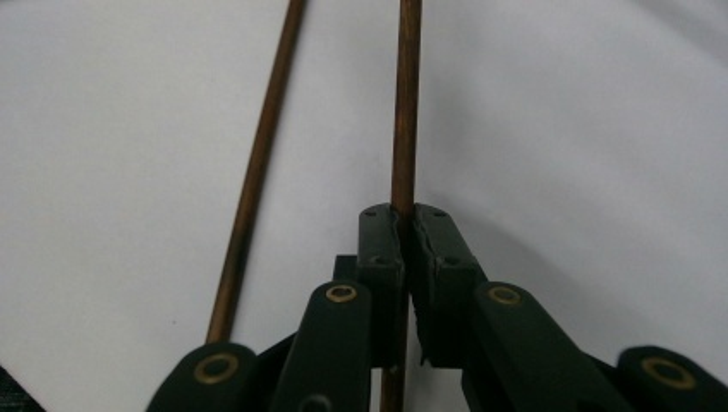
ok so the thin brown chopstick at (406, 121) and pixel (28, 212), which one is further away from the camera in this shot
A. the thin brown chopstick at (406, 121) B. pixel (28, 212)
B. pixel (28, 212)
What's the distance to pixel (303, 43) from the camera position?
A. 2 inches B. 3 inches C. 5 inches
C. 5 inches
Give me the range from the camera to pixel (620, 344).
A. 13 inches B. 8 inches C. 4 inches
C. 4 inches
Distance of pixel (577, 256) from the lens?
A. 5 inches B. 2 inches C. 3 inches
A. 5 inches
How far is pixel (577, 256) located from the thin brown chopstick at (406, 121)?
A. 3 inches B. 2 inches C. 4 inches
A. 3 inches
